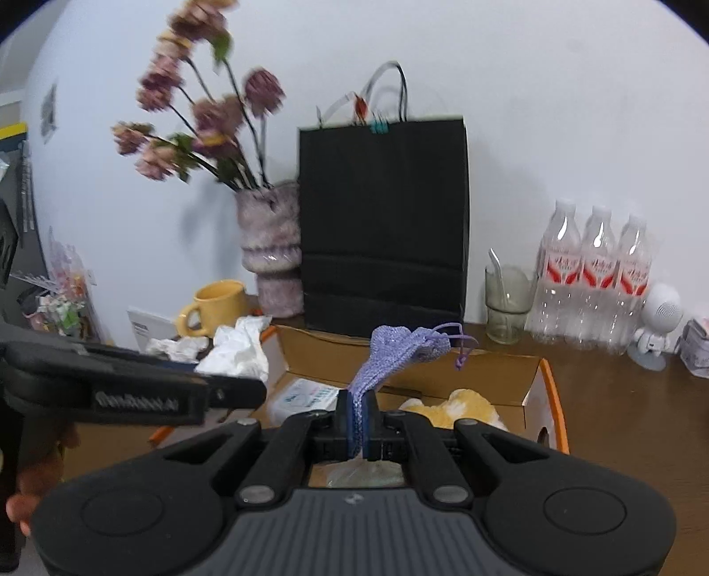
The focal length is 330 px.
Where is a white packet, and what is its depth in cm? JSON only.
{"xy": [306, 395], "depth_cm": 33.5}
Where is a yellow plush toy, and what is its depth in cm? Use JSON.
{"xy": [457, 408], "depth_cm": 28.1}
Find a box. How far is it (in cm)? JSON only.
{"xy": [545, 390], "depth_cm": 28.2}
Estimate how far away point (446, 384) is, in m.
0.370
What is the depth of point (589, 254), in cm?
39.1
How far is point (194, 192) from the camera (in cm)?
72.3
